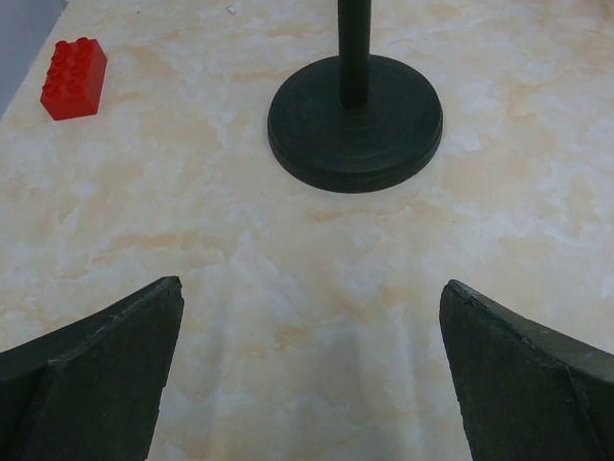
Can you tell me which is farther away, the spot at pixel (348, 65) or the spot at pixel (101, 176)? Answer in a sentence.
I'd go with the spot at pixel (101, 176).
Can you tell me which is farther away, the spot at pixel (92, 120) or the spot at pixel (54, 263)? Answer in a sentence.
I'd go with the spot at pixel (92, 120).
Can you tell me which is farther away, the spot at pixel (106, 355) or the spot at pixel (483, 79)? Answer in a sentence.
I'd go with the spot at pixel (483, 79).
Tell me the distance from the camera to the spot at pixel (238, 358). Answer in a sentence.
It's roughly 213 mm from the lens.
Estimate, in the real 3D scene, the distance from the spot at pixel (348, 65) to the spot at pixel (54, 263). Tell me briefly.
201 mm or so.
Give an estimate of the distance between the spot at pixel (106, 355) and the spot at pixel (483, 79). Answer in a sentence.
They're about 292 mm apart.
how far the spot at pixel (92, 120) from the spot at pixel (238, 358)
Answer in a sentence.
My estimate is 210 mm.
